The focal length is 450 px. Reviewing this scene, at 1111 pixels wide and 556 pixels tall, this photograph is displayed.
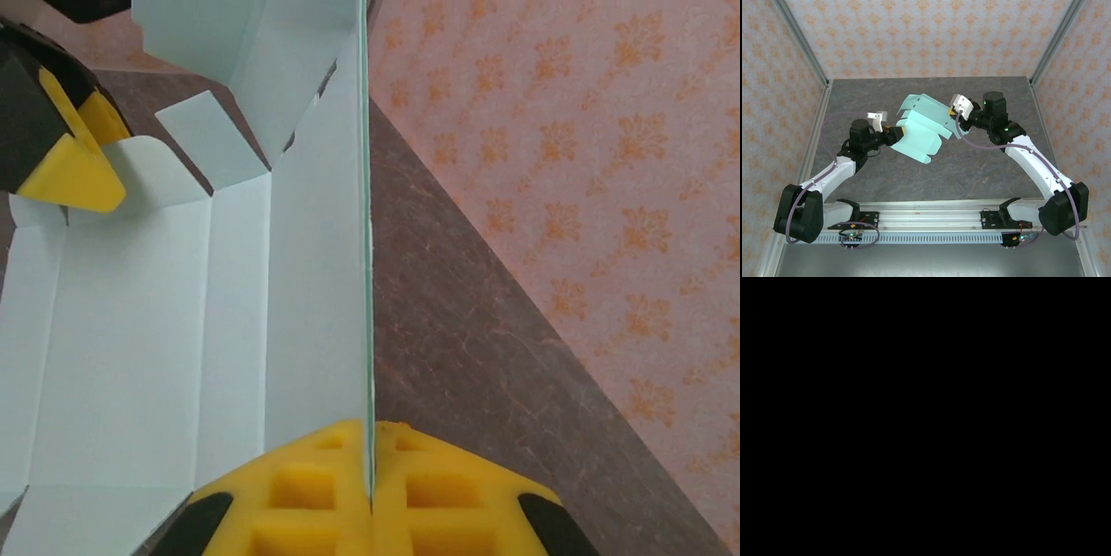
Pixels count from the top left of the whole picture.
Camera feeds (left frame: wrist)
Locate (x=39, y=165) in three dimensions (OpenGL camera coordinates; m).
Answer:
(-0.144, 0.047, -0.192)

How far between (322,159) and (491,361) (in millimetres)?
403

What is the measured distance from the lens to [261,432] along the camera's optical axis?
0.578ft

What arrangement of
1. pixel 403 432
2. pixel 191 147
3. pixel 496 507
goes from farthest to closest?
pixel 191 147
pixel 403 432
pixel 496 507

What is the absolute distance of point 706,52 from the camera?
1.324 ft

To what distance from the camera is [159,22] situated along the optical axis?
0.610ft

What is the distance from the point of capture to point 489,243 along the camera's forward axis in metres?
0.638

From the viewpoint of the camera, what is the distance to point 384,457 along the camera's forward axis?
75 millimetres

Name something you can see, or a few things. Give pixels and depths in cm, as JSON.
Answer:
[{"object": "paper box", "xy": [152, 336], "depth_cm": 21.2}]

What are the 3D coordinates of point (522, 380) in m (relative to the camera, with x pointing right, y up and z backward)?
(0.162, -0.117, -0.496)

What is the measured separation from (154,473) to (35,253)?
0.146 m

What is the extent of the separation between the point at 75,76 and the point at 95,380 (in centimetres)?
16.3

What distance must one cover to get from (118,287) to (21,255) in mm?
76

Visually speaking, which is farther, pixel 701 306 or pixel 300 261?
pixel 701 306

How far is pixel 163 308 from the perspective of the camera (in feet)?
0.709

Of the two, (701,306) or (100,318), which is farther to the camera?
(701,306)

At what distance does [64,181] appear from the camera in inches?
7.81

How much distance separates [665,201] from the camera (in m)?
0.450
